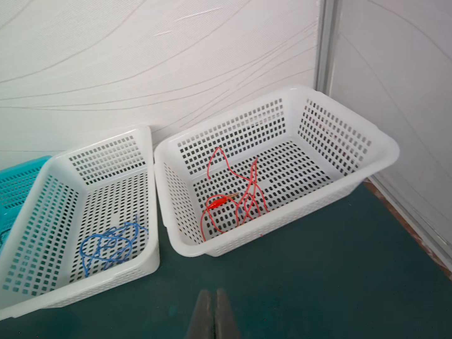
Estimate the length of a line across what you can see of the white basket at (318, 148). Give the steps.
Actual span ≈ 35.0 cm
Edges: (161, 212), (361, 117)
Span in the image = √((361 - 161)² + (212 - 117)²) = 221 px
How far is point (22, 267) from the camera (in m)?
0.352
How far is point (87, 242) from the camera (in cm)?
44.8
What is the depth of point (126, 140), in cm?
51.9
